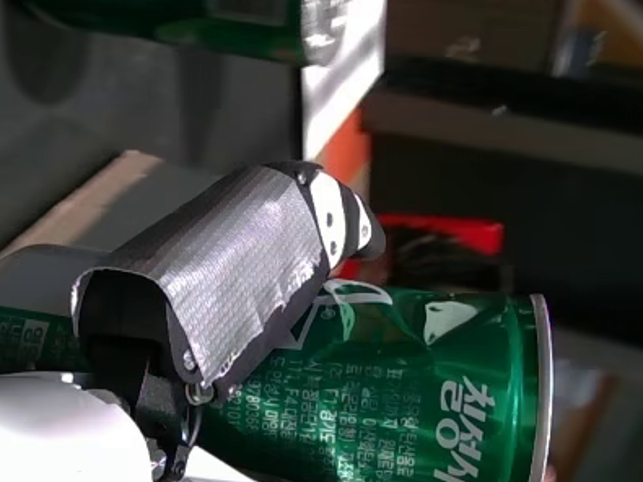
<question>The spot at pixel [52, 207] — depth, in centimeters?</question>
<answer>Close to 30.2 centimeters.</answer>
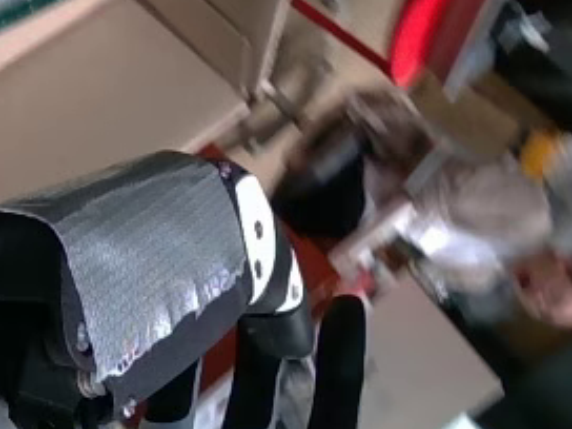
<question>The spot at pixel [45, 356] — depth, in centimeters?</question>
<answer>Close to 11.1 centimeters.</answer>
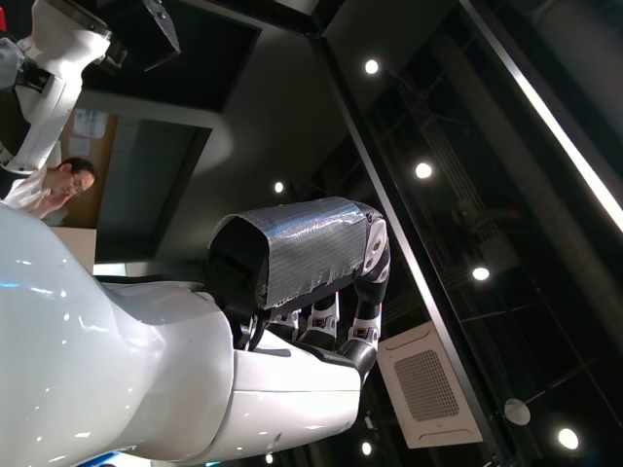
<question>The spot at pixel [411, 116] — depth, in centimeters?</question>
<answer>Close to 356.7 centimeters.</answer>
